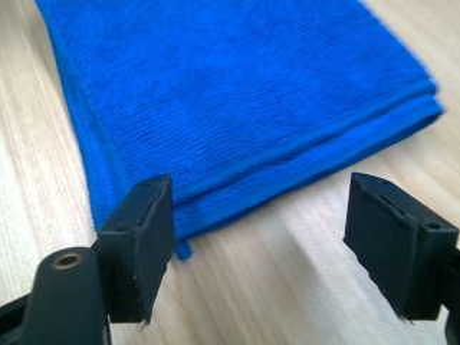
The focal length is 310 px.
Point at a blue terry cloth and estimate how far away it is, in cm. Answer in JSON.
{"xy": [237, 95], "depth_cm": 14.0}
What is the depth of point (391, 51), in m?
0.15
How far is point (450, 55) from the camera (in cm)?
18.0
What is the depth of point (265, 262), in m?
0.12
